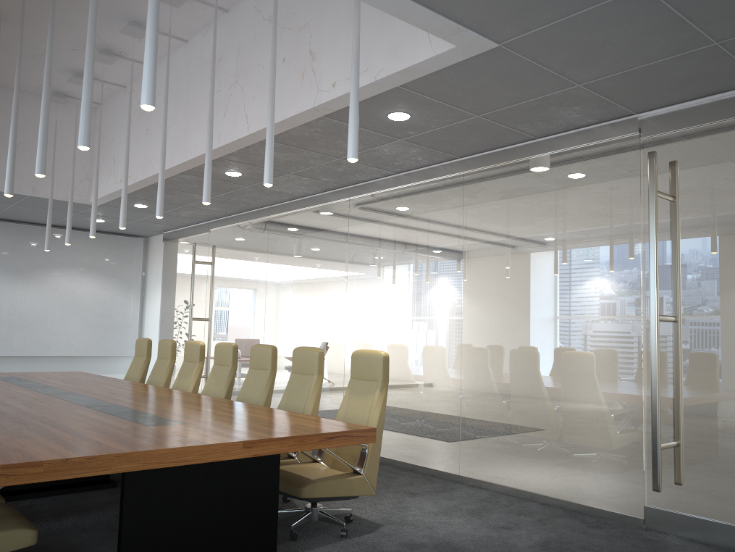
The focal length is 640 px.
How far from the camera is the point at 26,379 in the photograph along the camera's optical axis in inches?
299

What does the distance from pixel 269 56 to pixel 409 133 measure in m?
1.55

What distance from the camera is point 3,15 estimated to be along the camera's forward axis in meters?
7.21

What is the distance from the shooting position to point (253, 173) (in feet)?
26.4

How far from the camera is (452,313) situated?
7055 millimetres

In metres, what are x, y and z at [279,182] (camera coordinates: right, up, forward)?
(-1.16, 1.23, 8.50)

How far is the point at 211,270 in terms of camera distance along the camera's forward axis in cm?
1144

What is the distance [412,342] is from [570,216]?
2408 mm

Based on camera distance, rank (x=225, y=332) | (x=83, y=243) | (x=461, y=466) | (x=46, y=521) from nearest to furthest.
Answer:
(x=46, y=521) → (x=461, y=466) → (x=225, y=332) → (x=83, y=243)

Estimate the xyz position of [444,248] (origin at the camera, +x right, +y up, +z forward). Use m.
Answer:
(0.87, 0.31, 7.22)

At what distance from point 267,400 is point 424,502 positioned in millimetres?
1806

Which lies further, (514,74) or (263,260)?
(263,260)

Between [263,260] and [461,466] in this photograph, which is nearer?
[461,466]

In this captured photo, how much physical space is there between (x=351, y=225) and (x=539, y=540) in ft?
15.6

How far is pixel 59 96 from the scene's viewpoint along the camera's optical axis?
31.2ft

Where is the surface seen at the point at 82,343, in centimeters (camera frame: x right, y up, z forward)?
(-566, -133, 1276)

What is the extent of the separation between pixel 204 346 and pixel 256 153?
241 cm

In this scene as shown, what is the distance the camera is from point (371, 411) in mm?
5270

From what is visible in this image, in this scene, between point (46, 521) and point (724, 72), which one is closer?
point (724, 72)

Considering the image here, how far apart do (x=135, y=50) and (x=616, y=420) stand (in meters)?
6.94

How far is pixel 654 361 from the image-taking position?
5136 mm

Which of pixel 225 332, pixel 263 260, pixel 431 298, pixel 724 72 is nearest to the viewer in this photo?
pixel 724 72

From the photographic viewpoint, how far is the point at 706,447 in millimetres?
5009
